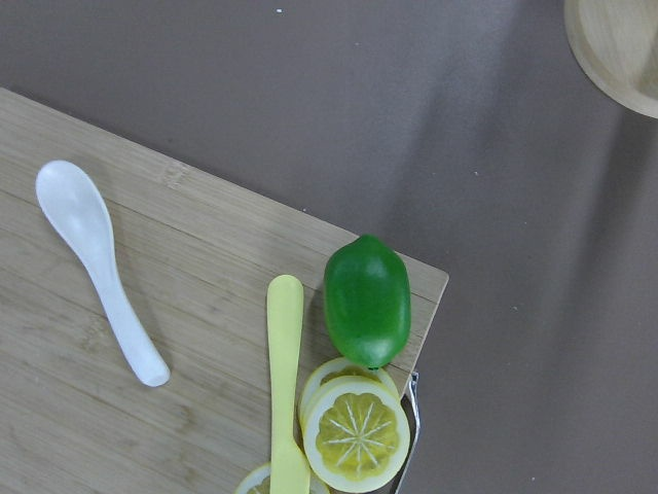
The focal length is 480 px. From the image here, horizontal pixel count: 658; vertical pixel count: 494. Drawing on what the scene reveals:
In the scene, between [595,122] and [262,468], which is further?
[595,122]

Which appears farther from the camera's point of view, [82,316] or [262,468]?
[82,316]

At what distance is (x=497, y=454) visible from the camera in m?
0.288

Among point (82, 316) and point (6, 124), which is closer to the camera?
point (82, 316)

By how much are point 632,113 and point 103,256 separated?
359 mm

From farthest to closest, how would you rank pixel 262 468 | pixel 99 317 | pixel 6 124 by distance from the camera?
pixel 6 124, pixel 99 317, pixel 262 468

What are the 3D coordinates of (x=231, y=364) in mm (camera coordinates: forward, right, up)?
(285, -59, -72)

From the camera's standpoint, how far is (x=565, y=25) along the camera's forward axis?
33.6 cm

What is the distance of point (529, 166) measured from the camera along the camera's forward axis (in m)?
0.319

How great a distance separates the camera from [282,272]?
295 millimetres

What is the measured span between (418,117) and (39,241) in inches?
10.29

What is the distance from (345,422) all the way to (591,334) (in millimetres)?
165

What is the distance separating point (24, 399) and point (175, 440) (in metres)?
0.097

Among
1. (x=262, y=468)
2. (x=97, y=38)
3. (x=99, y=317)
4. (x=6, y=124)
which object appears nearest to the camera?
(x=262, y=468)

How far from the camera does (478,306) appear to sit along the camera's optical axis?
304mm

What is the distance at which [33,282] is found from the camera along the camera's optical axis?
0.977 ft

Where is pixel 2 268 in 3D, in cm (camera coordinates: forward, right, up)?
(30.0, -20.7, -1.4)

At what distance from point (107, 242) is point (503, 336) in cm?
25.1

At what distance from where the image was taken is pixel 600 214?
1.025 feet

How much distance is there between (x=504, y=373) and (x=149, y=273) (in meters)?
0.230

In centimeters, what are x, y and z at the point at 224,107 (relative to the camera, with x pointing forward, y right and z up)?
(33.1, -7.4, 9.6)

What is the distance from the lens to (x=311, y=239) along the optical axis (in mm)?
298

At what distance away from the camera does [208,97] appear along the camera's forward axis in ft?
1.092
